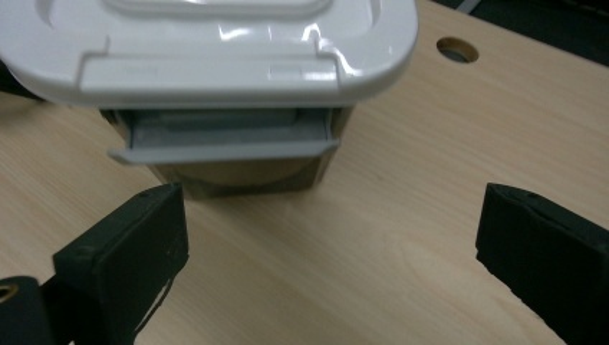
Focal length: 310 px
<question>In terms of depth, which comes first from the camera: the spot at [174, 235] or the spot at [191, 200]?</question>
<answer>the spot at [174, 235]</answer>
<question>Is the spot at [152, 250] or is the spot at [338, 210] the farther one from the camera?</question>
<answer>the spot at [338, 210]</answer>
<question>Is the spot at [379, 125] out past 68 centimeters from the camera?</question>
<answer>no</answer>
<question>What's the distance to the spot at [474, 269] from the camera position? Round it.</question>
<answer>22 centimeters</answer>
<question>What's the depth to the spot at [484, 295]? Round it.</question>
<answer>21 centimeters</answer>
